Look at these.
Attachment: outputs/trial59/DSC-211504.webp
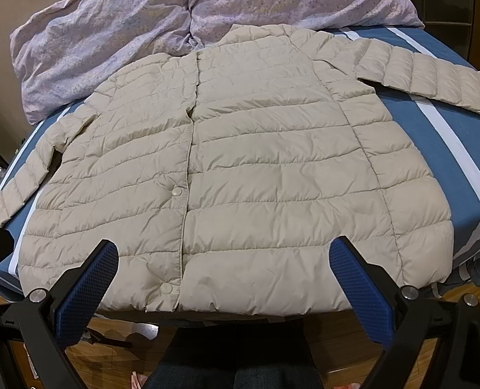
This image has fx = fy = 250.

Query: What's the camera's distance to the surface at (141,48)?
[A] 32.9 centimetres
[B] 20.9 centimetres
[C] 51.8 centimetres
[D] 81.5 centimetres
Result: C
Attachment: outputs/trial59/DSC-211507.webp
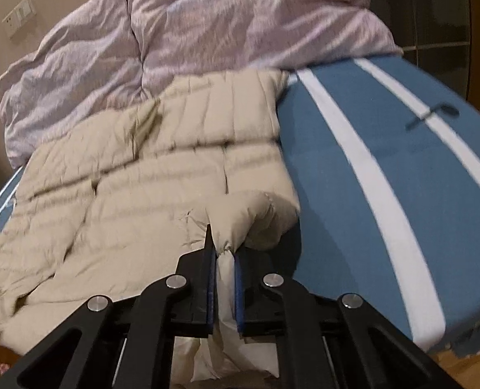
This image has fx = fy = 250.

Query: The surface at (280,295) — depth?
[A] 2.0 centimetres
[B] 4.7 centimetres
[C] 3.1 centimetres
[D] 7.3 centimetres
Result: D
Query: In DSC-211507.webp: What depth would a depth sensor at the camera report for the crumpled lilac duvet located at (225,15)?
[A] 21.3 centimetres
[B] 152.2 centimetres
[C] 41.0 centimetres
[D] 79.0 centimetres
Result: C
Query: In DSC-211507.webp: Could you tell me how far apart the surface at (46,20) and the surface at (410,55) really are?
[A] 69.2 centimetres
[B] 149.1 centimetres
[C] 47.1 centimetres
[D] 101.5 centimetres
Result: B
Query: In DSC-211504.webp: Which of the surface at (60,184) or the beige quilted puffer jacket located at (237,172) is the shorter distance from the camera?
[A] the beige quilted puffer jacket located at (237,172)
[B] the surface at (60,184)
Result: A
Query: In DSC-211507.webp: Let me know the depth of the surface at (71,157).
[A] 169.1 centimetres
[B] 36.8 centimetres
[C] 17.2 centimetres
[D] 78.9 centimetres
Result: B
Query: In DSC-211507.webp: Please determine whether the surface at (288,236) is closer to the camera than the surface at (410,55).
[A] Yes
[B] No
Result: A
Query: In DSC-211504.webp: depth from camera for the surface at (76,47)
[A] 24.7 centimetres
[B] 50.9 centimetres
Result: B
